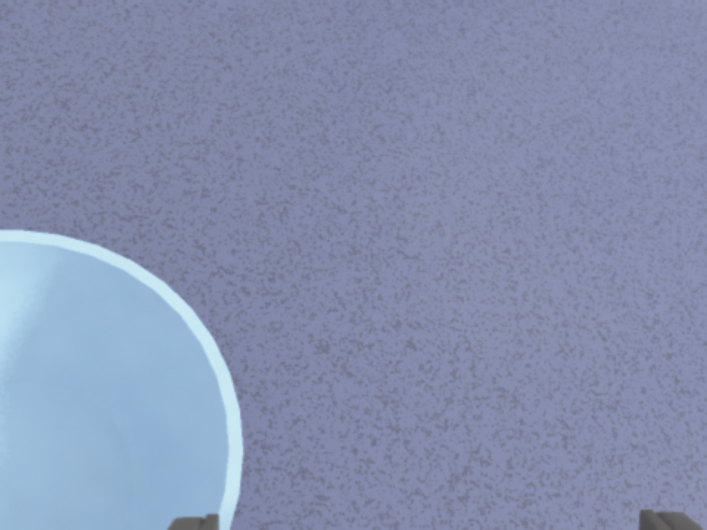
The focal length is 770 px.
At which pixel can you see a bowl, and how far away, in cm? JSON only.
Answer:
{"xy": [46, 390], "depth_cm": 20.1}

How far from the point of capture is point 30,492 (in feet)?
0.619

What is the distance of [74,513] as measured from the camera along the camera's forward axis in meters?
0.188

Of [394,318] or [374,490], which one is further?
[394,318]

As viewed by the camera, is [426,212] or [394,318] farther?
[426,212]

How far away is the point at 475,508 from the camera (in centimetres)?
21.3

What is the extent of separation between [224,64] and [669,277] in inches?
6.76

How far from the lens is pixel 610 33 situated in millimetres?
322

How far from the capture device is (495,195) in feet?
0.879

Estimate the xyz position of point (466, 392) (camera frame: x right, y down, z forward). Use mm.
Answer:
(34, 38, 230)

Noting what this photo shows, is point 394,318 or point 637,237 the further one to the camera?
point 637,237

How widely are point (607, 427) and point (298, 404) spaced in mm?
94

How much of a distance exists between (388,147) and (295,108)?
1.38 inches

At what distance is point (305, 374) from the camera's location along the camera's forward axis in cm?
22.2

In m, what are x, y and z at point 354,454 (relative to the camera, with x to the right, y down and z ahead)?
(0.000, 0.053, 0.214)

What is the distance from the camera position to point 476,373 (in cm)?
23.3

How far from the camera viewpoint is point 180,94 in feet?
0.856

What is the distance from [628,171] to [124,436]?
199 millimetres
